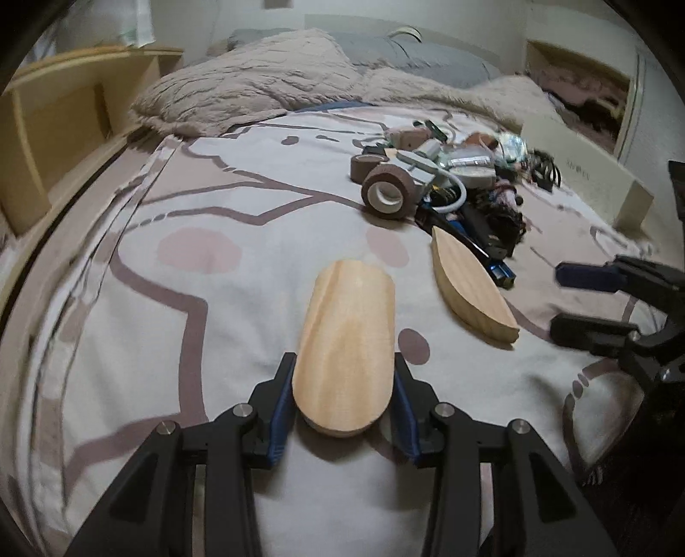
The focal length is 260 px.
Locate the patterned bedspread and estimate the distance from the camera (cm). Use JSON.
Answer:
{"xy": [180, 274], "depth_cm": 13.9}

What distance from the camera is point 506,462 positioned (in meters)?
0.06

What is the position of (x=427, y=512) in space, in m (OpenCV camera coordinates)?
(0.034, 0.085, 0.072)

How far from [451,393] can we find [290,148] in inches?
13.10

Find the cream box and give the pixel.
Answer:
(587, 176)

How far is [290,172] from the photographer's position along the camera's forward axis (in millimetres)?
248

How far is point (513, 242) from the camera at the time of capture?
18.6cm

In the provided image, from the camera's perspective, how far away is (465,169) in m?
0.25

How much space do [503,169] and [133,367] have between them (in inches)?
15.79

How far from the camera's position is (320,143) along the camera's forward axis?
320mm

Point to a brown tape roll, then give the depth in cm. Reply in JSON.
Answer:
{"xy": [388, 193], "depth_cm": 19.3}

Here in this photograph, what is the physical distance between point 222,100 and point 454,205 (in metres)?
0.44

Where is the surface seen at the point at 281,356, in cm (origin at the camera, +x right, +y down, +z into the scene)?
(-2.7, 2.8, 11.6)

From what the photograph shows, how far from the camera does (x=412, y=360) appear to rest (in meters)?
0.12

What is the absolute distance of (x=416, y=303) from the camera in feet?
0.49

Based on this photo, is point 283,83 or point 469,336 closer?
point 469,336

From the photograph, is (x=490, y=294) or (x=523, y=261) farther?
(x=523, y=261)

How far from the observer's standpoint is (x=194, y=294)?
13.2cm

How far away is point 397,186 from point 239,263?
0.13 metres

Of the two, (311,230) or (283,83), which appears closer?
(311,230)
